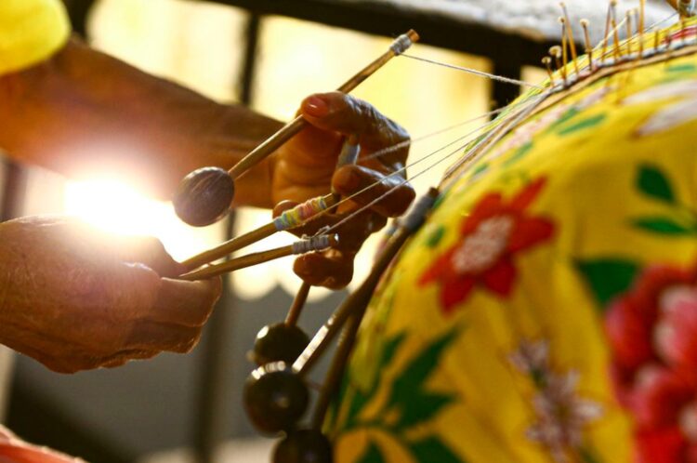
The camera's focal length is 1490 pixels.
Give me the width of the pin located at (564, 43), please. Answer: It measures about 4 mm.
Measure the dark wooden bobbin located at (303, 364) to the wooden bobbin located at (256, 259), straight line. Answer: Straight line: 102 mm.
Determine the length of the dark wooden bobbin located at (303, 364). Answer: Around 148 mm, longest side.
